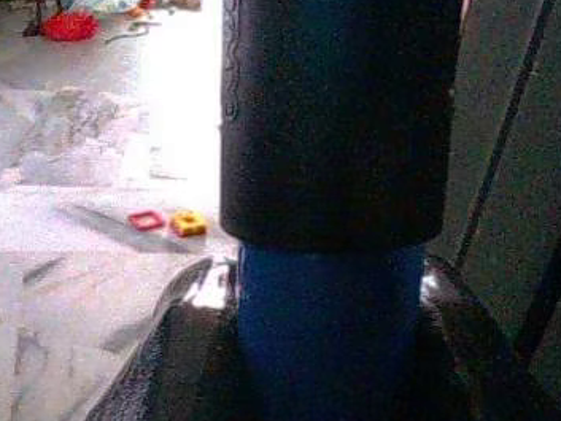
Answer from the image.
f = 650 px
range offset pixel (37, 329) behind pixel (145, 404): 1133 mm
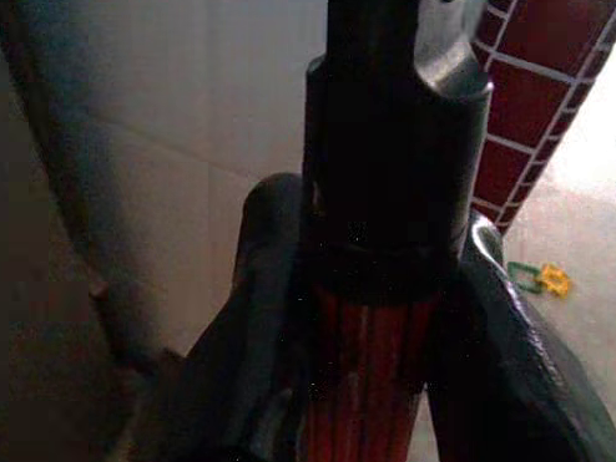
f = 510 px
range offset pixel (187, 198) behind pixel (526, 193): 157 mm
